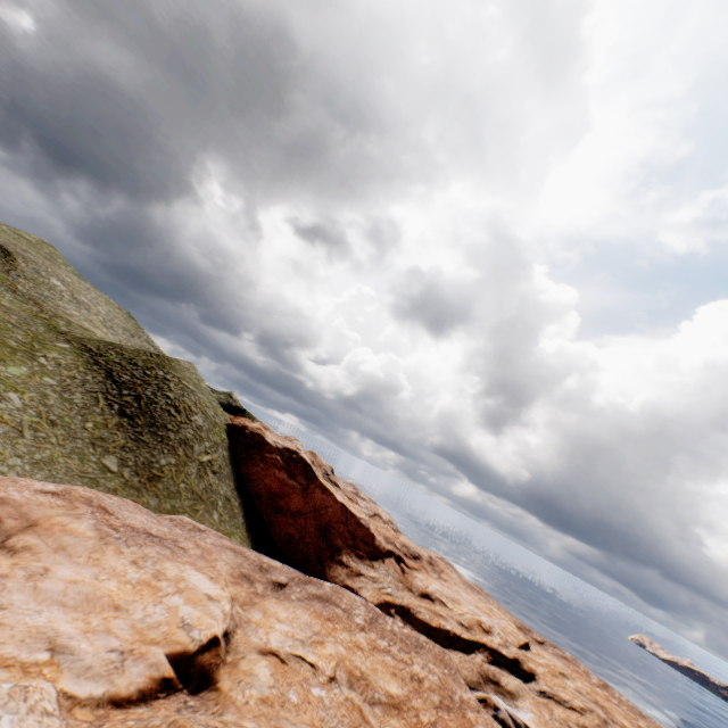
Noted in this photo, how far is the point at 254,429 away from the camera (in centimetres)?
4391

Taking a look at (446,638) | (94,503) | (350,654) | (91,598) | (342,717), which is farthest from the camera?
(446,638)

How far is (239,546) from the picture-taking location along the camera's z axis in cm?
2775

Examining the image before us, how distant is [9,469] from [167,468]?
11183 millimetres

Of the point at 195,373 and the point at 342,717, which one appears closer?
the point at 342,717

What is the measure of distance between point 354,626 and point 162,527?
14741 millimetres

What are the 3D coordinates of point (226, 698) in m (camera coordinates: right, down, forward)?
(-5.87, 14.34, 15.58)

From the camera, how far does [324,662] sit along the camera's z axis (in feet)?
69.9

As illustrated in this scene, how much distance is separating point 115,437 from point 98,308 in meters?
42.8

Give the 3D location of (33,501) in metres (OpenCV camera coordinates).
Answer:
(-17.15, 7.11, 18.89)

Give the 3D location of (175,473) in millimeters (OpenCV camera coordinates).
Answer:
(-16178, 9433, 31281)

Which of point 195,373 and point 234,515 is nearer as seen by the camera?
point 234,515

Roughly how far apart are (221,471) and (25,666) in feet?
82.9

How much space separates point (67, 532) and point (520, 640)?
51406 millimetres

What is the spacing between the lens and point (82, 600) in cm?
1552

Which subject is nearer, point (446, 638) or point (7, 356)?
point (7, 356)

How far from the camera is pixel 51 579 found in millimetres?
15750

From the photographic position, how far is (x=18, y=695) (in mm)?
10305

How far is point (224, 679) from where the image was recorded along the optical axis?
16531 millimetres

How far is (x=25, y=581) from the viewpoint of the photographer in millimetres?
15023

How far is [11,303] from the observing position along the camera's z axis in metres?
39.5

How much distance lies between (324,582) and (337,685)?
8.23 metres

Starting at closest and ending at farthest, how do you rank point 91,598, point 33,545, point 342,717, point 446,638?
point 91,598 < point 33,545 < point 342,717 < point 446,638
